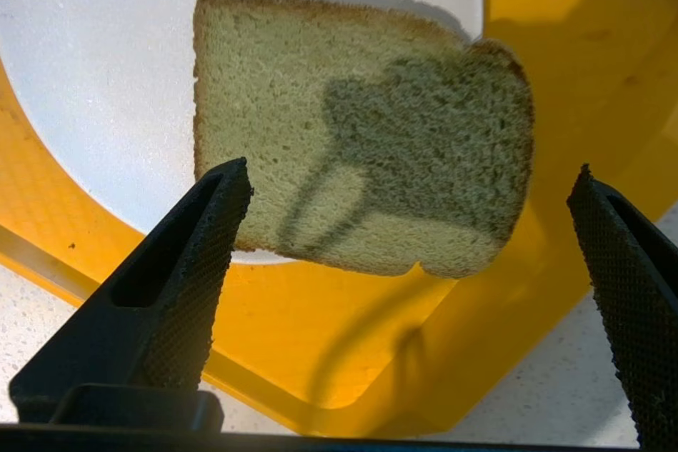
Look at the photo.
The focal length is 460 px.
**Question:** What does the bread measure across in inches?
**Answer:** The real-world width of the bread is close to 4.9 inches.

